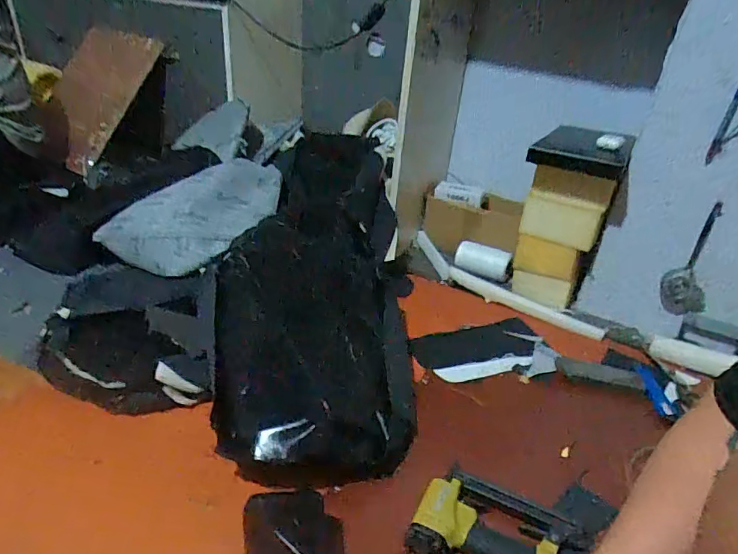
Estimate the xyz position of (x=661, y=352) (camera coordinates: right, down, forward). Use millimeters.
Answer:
(579, 150, 935)

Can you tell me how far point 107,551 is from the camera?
20.45 inches

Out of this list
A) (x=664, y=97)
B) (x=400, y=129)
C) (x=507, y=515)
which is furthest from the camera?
(x=400, y=129)

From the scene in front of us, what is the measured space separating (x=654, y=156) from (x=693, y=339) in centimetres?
37.0

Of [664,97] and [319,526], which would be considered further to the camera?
[664,97]

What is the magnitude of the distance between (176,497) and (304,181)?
0.799 meters

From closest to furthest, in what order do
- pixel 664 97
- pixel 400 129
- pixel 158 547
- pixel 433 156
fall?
pixel 158 547 → pixel 664 97 → pixel 400 129 → pixel 433 156

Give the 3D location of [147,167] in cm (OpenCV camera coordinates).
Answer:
(-56.3, -27.6, 125.2)

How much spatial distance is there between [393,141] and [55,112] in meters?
0.783

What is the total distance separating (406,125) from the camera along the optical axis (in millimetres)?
1242

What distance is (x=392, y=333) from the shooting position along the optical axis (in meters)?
0.892

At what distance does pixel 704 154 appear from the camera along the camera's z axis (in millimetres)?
918

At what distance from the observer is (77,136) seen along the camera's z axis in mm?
1201

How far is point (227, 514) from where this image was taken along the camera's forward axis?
0.555 m

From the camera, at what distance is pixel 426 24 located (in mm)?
971

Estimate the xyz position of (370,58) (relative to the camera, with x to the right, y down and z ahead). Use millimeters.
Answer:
(5, -529, 1208)

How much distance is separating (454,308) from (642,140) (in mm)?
494

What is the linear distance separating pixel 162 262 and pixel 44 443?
417mm

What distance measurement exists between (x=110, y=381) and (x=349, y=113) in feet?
3.259

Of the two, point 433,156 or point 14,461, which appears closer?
point 14,461

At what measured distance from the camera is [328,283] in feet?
3.157

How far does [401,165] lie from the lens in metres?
1.219
